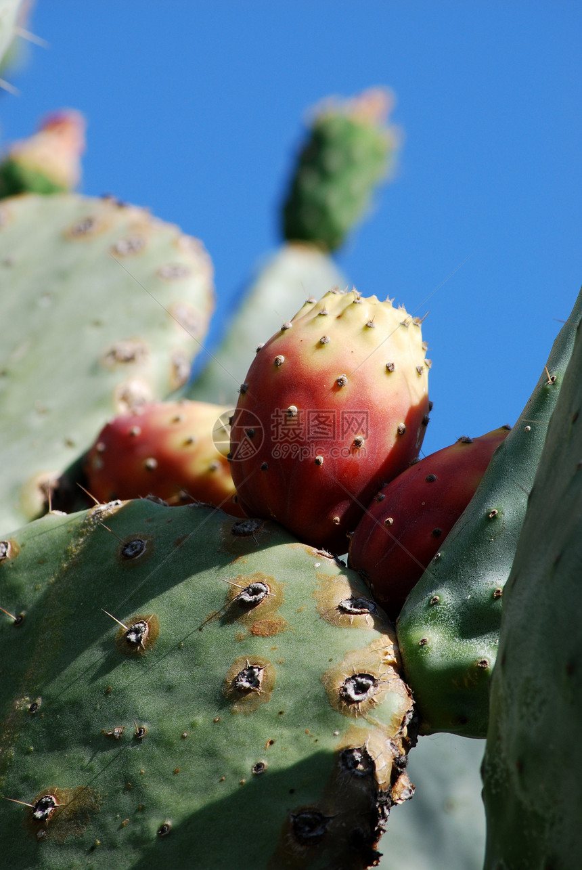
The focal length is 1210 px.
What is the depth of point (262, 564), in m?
0.344
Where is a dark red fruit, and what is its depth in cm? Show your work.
Location: (418, 516)
Opposite edges: (369, 586), (502, 426)
Apparent span = sqrt((502 - 369)^2 + (586 - 426)^2) = 208 px
True span ≈ 5.9 cm
Distance from the camera = focal length * true span / apparent span = 1210 * 5.9 / 208 = 34.3 cm
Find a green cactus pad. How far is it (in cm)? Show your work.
Location: (264, 316)
Opposite edges: (197, 399), (317, 250)
Apparent span = sqrt((317 - 197)^2 + (399 - 250)^2) = 191 px
True span ≈ 11.4 cm
Distance from the camera = focal length * true span / apparent span = 1210 * 11.4 / 191 = 72.2 cm
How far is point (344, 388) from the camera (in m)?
0.348
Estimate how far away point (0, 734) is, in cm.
34.4
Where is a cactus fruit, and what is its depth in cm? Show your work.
Location: (329, 416)
Opposite edges: (283, 523), (377, 298)
Apparent span = sqrt((377 - 283)^2 + (523 - 298)^2) = 244 px
True span ≈ 7.1 cm
Distance from the camera = focal length * true span / apparent span = 1210 * 7.1 / 244 = 35.2 cm
